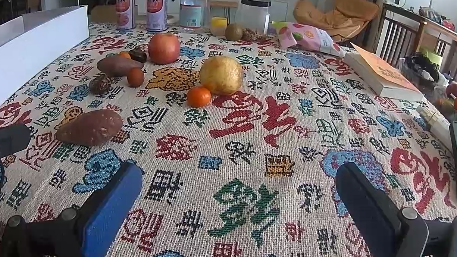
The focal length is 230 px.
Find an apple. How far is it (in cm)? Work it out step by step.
Location: (163, 48)
Edge pixels: (147, 48), (180, 48)
Span in the image = 180 − 147 = 33 px
Physical span ≈ 6.5 cm
Distance from the camera = focal length × physical span ÷ span in the image = 230 × 6.5 ÷ 33 = 45.3 cm
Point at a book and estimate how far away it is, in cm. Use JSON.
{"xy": [381, 74], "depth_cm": 43.1}
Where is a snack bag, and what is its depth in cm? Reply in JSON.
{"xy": [304, 36], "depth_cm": 58.7}
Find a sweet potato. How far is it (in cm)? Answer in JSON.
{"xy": [90, 127], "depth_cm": 21.5}
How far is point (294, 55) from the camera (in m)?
0.570
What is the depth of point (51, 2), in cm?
300.2
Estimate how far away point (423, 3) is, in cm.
184.0
